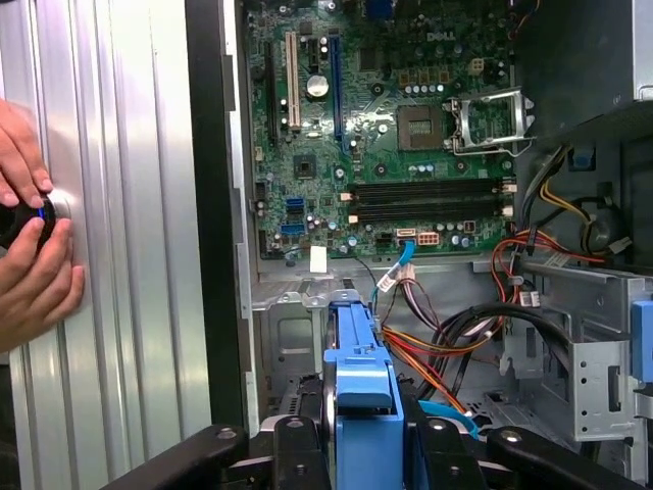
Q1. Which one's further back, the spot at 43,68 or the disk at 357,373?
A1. The spot at 43,68

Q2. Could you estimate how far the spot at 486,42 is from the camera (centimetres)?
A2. 37.1 cm

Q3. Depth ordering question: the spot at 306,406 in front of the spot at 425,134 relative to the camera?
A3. Yes

